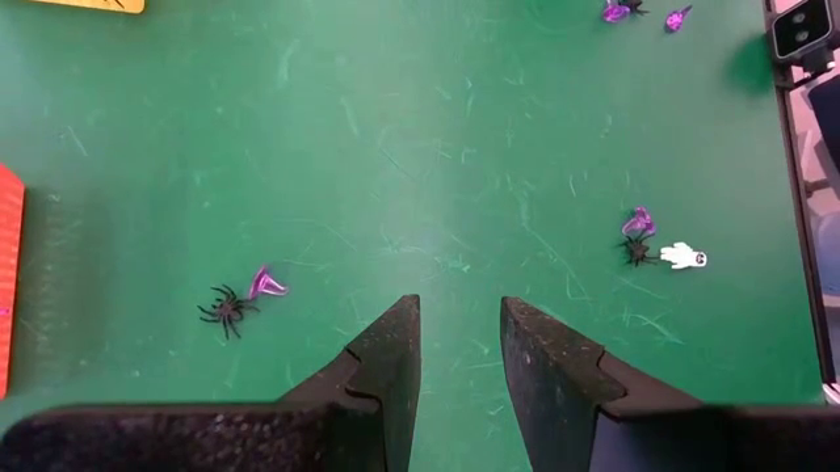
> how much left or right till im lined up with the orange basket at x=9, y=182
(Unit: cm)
left by 24.4
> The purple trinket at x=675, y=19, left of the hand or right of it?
right
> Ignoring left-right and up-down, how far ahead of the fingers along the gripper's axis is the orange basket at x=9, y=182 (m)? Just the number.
0.137
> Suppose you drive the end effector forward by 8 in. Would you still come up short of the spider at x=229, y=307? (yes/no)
No.
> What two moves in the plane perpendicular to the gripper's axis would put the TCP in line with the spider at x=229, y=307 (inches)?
left by 5.2, down by 2.9
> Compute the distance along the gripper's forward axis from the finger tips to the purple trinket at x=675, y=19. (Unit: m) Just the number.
0.330
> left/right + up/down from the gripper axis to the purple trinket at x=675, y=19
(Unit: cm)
right by 21.7, up by 11.4
